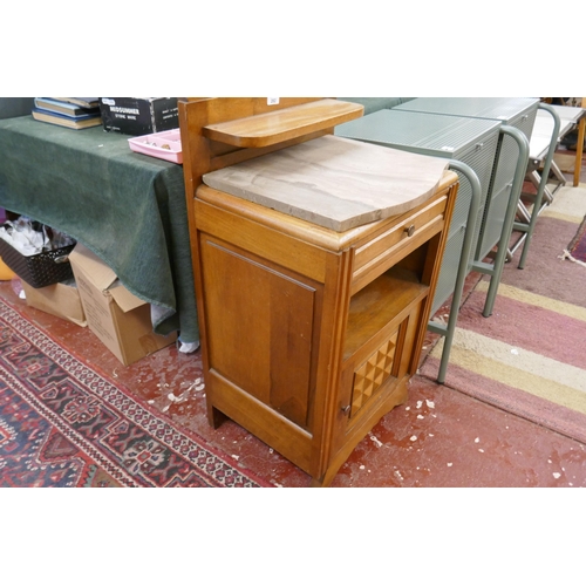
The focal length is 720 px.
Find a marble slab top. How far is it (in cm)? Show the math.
Location: (334, 182)
Endpoints: (203, 179), (440, 179)
Size in pixels = 440 − 203 = 237 px
True size ≈ 47.8 cm
Distance from the camera = focal length × true size ÷ size in pixels = 720 × 47.8 ÷ 237 = 145.2 cm
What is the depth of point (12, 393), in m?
1.989
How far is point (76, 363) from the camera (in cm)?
210.7
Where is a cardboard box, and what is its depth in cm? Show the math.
Location: (114, 309)
Endpoints: (73, 250), (147, 355)
Size in pixels = √((147 − 73)² + (355 − 250)²) = 128 px
True size ≈ 36.6 cm
Distance from the camera = focal length × true size ÷ size in pixels = 720 × 36.6 ÷ 128 = 205.9 cm
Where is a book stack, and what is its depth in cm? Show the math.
Location: (68, 111)
Endpoints: (33, 108), (100, 115)
Size in pixels = √((100 − 33)² + (115 − 108)²) = 67 px
True size ≈ 19.1 cm
Distance from the camera = focal length × true size ÷ size in pixels = 720 × 19.1 ÷ 67 = 205.3 cm
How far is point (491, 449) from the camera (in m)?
1.833
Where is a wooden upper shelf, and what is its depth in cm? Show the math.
Location: (284, 123)
Endpoints: (205, 136), (363, 108)
Size in pixels = √((363 − 205)² + (136 − 108)²) = 160 px
True size ≈ 32.7 cm
Distance from the camera = focal length × true size ÷ size in pixels = 720 × 32.7 ÷ 160 = 147.2 cm
